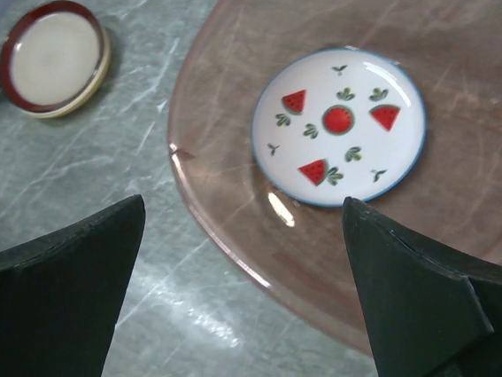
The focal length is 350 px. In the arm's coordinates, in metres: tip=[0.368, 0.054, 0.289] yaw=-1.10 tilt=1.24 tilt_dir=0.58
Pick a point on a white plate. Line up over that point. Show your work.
White plate: pixel (340, 117)
Spot straight below the gripper: (321, 259)
Gap right in the image ≈ 0.035 m
Gap up in the image ≈ 0.168 m
Image right, in the arm's axes = (cos(yaw), sin(yaw)) = (cos(-1.10), sin(-1.10)) = (0.454, -0.891)
Image up, in the arm's axes = (-sin(yaw), cos(yaw)) = (0.891, 0.454)
Move = gap right · image right + gap up · image up = 0.035 · (0.454, -0.891) + 0.168 · (0.891, 0.454) = (0.166, 0.045) m
Goal = tip + move = (0.368, 0.054) + (0.166, 0.045) = (0.534, 0.099) m
Distance to move = √(0.166² + 0.045²) = 0.172 m
Lined up to begin with (within 0.02 m)? 0.172 ≥ 0.02, so no
